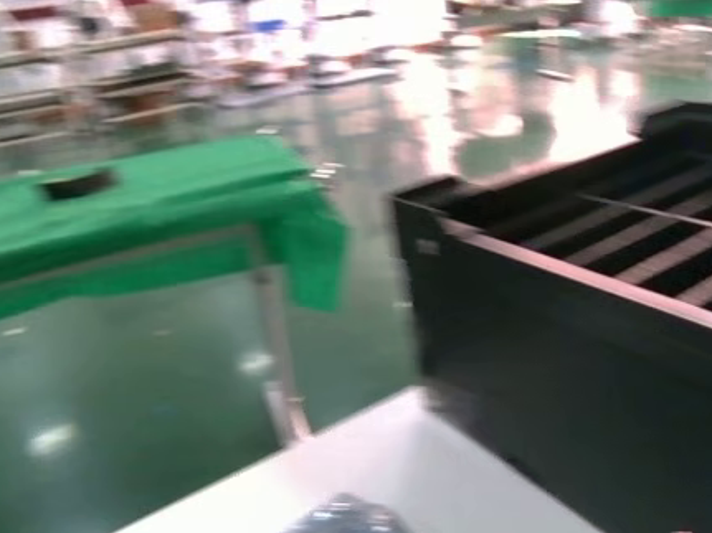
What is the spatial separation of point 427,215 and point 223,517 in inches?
9.18

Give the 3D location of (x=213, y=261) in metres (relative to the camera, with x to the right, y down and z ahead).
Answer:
(-0.342, -0.011, 1.587)

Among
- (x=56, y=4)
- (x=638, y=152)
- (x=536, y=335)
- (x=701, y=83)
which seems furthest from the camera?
(x=56, y=4)

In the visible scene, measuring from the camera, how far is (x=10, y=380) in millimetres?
2182

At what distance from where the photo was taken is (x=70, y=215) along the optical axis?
1.168m

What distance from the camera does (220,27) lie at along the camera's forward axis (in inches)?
242.95

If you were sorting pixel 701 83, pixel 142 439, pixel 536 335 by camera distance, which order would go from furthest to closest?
pixel 701 83, pixel 142 439, pixel 536 335

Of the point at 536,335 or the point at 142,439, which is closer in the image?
the point at 536,335

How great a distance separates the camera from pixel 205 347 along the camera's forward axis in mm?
2167

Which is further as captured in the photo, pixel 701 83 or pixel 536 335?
pixel 701 83

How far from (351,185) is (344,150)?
0.742 meters

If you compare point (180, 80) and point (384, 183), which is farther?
point (180, 80)

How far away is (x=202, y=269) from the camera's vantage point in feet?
5.232

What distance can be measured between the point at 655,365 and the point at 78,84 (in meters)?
6.518

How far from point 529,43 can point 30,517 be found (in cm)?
604.1

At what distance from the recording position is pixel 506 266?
13.73 inches

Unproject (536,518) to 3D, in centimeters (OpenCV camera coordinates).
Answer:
(10.6, 14.9, 37.3)

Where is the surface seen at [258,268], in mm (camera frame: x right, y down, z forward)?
(-211, 4, 1432)

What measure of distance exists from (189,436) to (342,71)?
17.450 ft

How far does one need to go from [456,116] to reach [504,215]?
14.754 ft

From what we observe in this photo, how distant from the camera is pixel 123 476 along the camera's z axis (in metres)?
1.634

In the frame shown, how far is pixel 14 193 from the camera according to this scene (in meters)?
1.384

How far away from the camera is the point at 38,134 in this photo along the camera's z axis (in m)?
5.946
